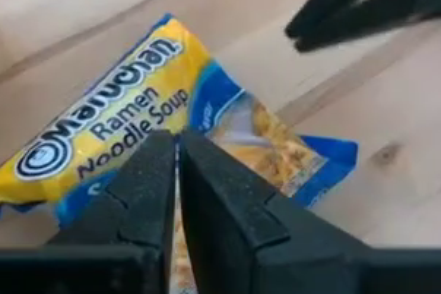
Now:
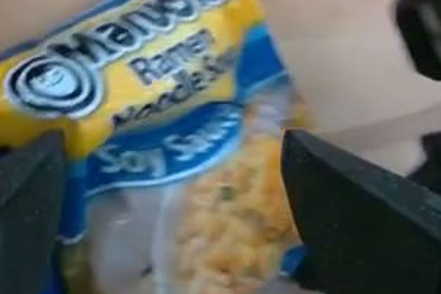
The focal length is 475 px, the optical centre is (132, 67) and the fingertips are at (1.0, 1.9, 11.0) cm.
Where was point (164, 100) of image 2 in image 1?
[116, 147]
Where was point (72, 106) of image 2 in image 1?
[51, 168]
